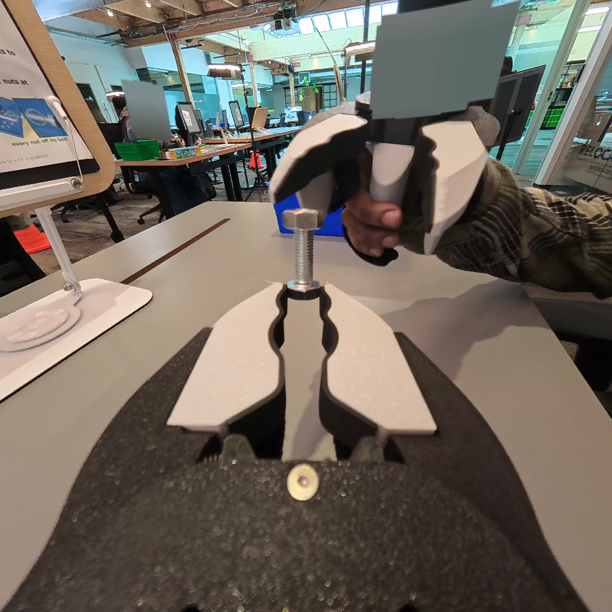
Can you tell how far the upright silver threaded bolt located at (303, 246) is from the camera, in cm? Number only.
12
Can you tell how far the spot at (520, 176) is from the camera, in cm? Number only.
387
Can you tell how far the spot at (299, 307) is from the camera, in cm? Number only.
34
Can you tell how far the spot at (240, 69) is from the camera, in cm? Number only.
252
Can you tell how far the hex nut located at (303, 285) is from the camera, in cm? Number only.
12
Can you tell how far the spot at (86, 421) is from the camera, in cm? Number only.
22
